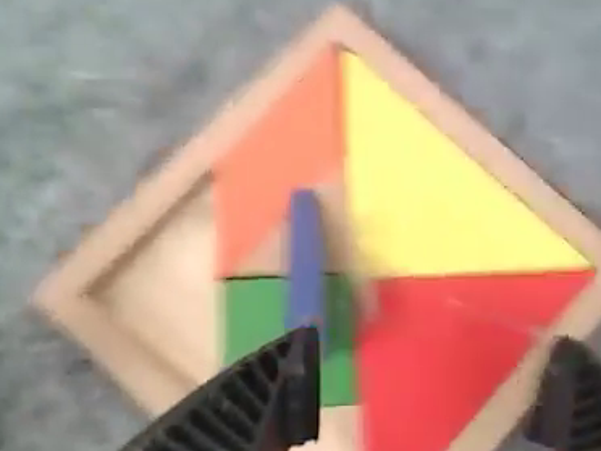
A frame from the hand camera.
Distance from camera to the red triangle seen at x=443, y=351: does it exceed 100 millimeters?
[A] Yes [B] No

A

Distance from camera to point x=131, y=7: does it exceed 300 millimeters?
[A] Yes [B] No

B

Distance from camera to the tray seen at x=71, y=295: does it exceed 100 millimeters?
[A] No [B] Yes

B

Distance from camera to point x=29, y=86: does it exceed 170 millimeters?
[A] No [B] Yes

B

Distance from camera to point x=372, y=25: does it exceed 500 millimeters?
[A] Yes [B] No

B

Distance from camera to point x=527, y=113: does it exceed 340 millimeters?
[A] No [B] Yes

A

